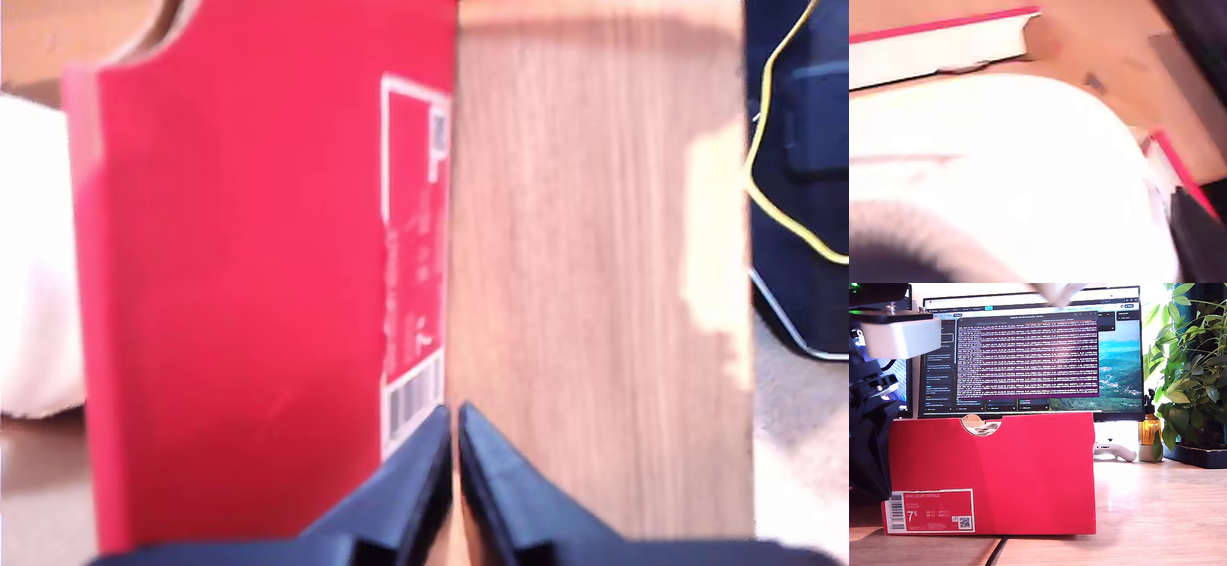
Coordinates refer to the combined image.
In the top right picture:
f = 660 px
[request] Along the viewing direction, how far away is the point at (1202, 46)?
[reply] 47.6cm.
[request] Along the viewing direction, how far away is the point at (898, 223)?
[reply] 8.8cm.
[request] Along the viewing direction, how far away is the point at (970, 53)?
[reply] 57.8cm.
[request] Along the viewing direction, how far away is the point at (1107, 273)?
[reply] 8.5cm.
[request] Along the viewing direction, how far away is the point at (943, 50)?
[reply] 57.1cm.
[request] Along the viewing direction, how far away is the point at (1128, 40)?
[reply] 66.7cm.
